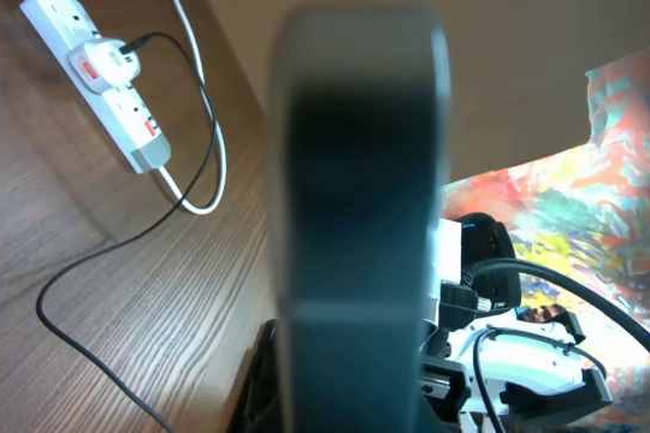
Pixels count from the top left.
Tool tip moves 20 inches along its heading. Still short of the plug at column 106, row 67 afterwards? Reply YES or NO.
NO

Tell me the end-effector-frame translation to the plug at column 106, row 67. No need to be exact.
The hand-frame displacement from the fingertips to the plug at column 106, row 67 is 26 centimeters to the left, 4 centimeters up and 36 centimeters forward.

